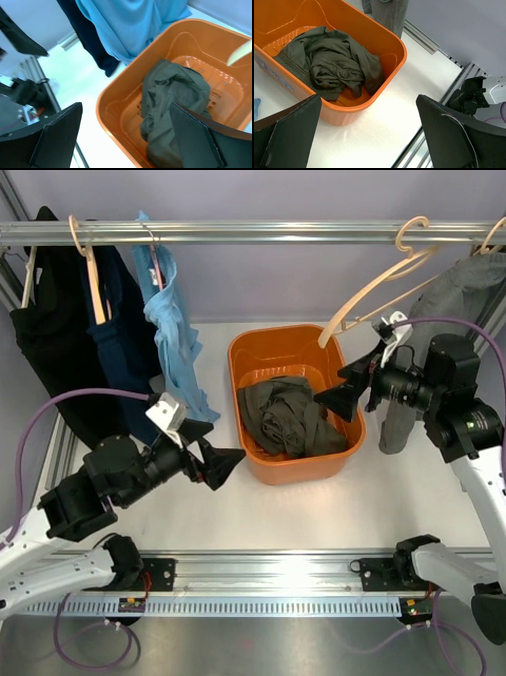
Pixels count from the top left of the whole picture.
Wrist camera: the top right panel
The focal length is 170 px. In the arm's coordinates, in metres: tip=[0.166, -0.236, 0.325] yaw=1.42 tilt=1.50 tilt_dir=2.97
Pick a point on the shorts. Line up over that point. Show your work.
Shorts: pixel (333, 62)
Spot straight below the gripper: (337, 161)
Offset right in the picture ≈ -0.047 m
Offset up in the picture ≈ 0.201 m
Picture right, in the arm's axes = (cos(yaw), sin(yaw)) = (cos(1.42), sin(1.42)) = (0.150, 0.989)
Picture up, in the arm's axes = (-sin(yaw), cos(yaw)) = (-0.989, 0.150)
Move = offset right × picture right + offset up × picture up = -0.047 × (0.150, 0.989) + 0.201 × (-0.989, 0.150) = (-0.206, -0.016) m
New position = tip + move = (0.166, -0.236) + (-0.206, -0.016) = (-0.040, -0.252) m
Length of the move = √((-0.206)² + (-0.016)²) = 0.207 m
Lined up before the move (within 0.02 m)? 0.207 ≥ 0.02, so no
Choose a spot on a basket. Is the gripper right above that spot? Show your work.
Basket: pixel (402, 54)
Spot straight below the gripper: (337, 161)
Offset right in the picture ≈ 0.121 m
Offset up in the picture ≈ 0.233 m
Picture right, in the arm's axes = (cos(yaw), sin(yaw)) = (cos(1.42), sin(1.42)) = (0.150, 0.989)
Picture up, in the arm's axes = (-sin(yaw), cos(yaw)) = (-0.989, 0.150)
Move = offset right × picture right + offset up × picture up = 0.121 × (0.150, 0.989) + 0.233 × (-0.989, 0.150) = (-0.212, 0.155) m
New position = tip + move = (0.166, -0.236) + (-0.212, 0.155) = (-0.046, -0.081) m
Length of the move = √((-0.212)² + 0.155²) = 0.263 m
Lined up (within 0.02 m)? 0.263 ≥ 0.02, so no
